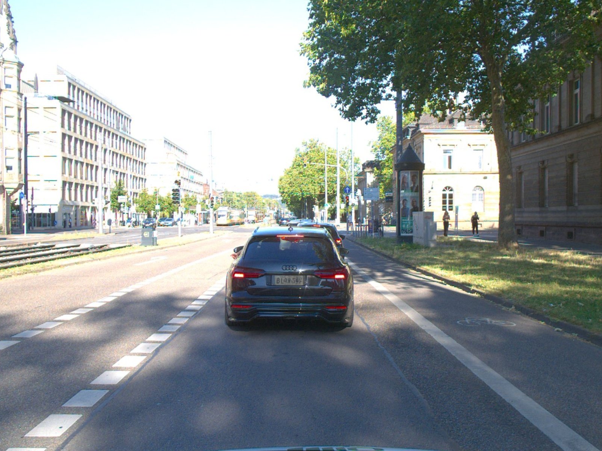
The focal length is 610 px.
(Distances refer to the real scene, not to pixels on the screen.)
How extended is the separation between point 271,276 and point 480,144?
63.1 metres

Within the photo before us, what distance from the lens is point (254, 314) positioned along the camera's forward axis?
8.10 metres

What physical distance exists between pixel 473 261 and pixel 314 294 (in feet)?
42.1

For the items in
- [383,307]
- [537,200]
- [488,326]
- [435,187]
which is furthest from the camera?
[435,187]

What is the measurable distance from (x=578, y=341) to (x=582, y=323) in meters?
0.72

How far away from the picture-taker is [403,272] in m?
19.0

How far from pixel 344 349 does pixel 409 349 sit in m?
0.82

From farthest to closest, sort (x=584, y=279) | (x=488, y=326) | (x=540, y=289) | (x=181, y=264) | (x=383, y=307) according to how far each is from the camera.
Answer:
1. (x=181, y=264)
2. (x=584, y=279)
3. (x=540, y=289)
4. (x=383, y=307)
5. (x=488, y=326)

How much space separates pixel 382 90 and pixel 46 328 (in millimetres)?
21256

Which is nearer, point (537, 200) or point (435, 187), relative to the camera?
point (537, 200)

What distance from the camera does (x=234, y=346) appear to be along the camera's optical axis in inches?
301

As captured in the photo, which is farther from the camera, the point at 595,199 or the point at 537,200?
the point at 537,200

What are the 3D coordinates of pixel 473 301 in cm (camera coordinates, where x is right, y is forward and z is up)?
(334, 1176, -141)

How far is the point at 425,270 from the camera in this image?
18.5 metres

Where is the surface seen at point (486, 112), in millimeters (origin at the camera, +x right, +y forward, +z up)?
(8609, 28125, 5025)

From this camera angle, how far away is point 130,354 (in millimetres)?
6964

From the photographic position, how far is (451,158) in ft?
221

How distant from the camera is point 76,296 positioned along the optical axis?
11910 millimetres

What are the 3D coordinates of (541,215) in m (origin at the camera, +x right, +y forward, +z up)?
(13.53, 34.06, 0.53)

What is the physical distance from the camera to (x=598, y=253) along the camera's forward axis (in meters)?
21.4

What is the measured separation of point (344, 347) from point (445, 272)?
31.8 ft

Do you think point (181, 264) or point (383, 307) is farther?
point (181, 264)

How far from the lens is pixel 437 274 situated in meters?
16.9
